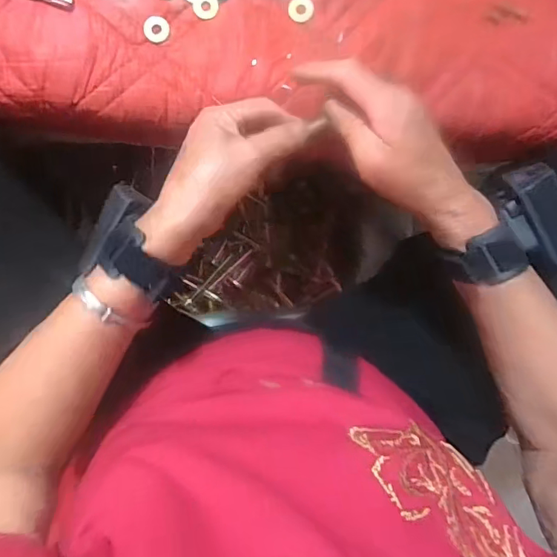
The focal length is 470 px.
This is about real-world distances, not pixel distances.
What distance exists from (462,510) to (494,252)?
0.155 meters

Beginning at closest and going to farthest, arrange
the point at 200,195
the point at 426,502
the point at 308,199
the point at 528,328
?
the point at 426,502
the point at 200,195
the point at 528,328
the point at 308,199

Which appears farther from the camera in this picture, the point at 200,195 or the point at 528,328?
the point at 528,328

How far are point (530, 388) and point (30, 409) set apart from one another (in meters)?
0.328

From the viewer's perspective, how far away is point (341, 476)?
0.285m

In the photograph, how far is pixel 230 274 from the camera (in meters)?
0.715

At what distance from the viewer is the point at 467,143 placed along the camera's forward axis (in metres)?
0.436

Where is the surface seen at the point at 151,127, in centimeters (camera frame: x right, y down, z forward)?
(-11.4, -13.5, 38.8)

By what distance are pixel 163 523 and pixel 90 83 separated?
31.9cm

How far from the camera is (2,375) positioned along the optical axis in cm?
29.5

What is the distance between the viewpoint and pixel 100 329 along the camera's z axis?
300 millimetres

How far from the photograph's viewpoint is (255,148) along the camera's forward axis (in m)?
0.308

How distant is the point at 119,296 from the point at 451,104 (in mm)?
329

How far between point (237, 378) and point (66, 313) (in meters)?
0.134

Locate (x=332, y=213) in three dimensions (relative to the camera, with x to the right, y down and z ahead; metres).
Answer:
(0.081, -0.116, 0.790)

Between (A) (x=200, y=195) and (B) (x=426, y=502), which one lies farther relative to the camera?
(A) (x=200, y=195)

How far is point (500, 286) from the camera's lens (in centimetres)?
34.6

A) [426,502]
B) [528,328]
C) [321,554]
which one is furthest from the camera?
[528,328]

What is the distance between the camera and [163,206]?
30.0cm

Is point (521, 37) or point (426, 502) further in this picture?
point (521, 37)

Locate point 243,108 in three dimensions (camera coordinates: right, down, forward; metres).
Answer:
(-0.027, -0.123, 0.321)

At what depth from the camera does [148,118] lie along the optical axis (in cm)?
38.3

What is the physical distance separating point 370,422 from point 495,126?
0.936ft
